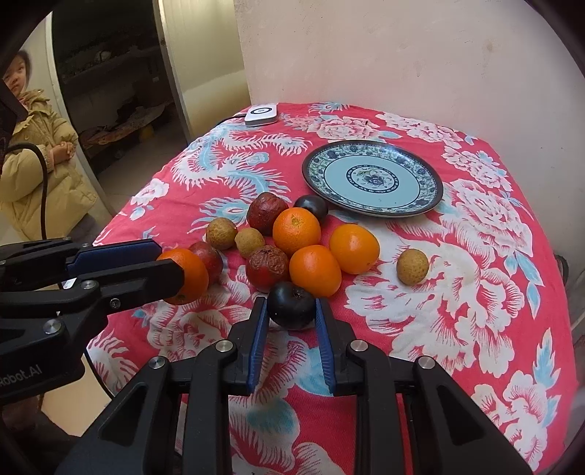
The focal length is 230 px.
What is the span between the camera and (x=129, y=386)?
0.05 m

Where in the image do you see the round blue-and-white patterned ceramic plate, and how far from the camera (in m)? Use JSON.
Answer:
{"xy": [373, 179], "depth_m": 0.217}

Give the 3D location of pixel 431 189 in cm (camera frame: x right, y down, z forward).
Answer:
(13.9, -5.7, 19.1)

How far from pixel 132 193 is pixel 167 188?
1.55 meters

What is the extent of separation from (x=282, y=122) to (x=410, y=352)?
0.39m

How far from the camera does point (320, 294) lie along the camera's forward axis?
0.422 ft

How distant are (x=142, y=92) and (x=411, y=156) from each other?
11.522ft

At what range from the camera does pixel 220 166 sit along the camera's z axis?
0.27 metres

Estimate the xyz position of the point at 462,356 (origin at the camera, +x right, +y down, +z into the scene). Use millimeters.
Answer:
(109, 71, 101)

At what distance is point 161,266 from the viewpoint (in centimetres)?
8.6

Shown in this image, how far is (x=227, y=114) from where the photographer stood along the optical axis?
5.002 ft

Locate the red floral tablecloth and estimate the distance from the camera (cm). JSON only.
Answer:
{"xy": [475, 292], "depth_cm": 12.7}

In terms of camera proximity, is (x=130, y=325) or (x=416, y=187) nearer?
(x=130, y=325)

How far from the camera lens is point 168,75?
953 millimetres

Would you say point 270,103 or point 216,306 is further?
point 270,103

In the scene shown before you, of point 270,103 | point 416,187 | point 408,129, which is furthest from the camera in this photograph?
point 270,103

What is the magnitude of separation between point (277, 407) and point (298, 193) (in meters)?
0.18

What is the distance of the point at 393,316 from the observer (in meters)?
0.13

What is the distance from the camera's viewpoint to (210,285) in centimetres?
15.4
